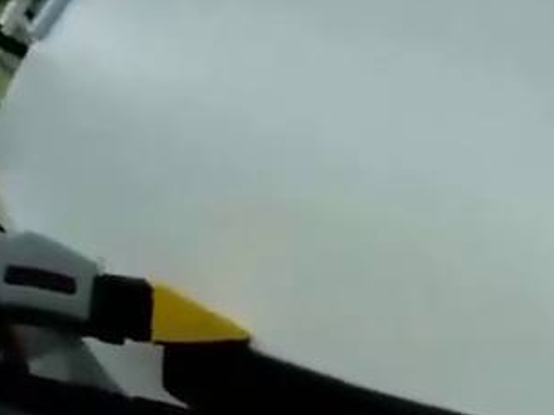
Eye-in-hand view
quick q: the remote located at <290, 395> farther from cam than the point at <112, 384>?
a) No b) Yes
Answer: a
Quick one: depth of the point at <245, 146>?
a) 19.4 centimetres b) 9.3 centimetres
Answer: a
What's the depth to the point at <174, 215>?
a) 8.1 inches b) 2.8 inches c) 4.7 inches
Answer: a
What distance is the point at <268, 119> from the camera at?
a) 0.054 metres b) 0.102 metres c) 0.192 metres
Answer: c
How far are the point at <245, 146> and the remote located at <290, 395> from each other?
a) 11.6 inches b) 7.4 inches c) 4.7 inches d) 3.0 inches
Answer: c
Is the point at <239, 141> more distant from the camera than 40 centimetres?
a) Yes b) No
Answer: b
